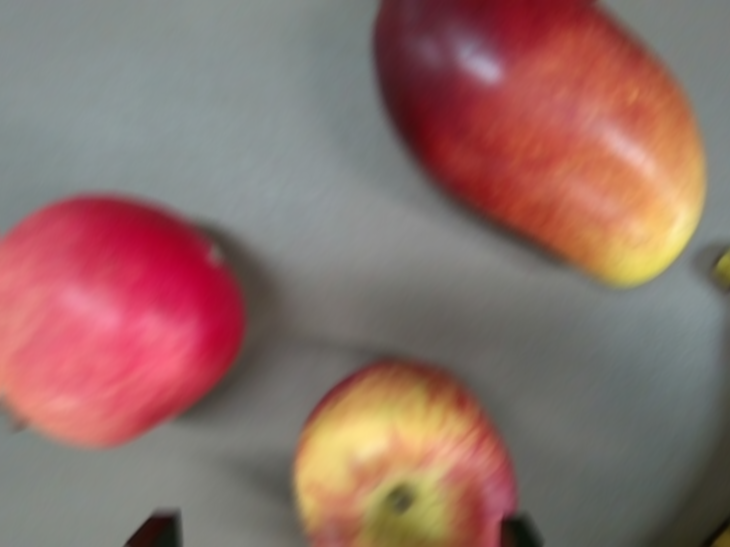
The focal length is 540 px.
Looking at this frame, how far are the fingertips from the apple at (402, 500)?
2.4cm

